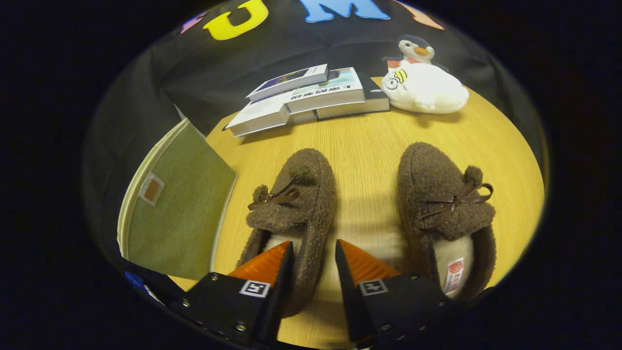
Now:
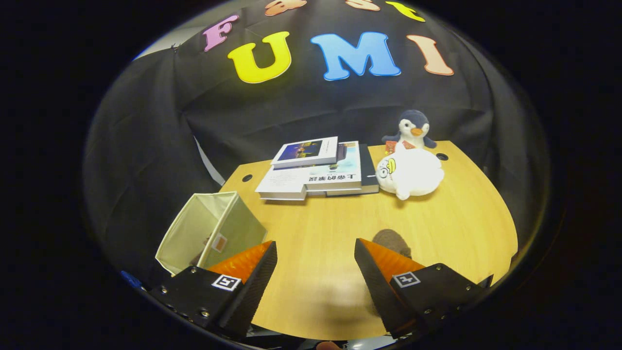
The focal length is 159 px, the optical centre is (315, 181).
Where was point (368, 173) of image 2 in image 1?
[371, 88]
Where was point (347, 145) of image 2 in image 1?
[339, 70]
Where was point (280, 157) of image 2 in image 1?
[258, 89]
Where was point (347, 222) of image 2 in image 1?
[351, 147]
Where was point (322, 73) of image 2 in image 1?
[303, 17]
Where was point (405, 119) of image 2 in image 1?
[404, 40]
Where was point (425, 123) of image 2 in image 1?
[429, 46]
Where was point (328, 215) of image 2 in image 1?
[322, 140]
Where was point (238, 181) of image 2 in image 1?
[217, 133]
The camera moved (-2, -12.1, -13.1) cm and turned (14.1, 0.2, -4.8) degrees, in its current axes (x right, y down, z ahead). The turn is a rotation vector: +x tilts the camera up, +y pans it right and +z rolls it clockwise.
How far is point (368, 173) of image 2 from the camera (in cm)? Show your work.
Same point in image 1: (371, 88)
Lens distortion: too large to triangulate
Depth by eye ≈ 46.9 cm
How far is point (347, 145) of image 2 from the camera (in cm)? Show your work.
Same point in image 1: (339, 70)
Lens distortion: too large to triangulate
Depth by eye ≈ 58.6 cm
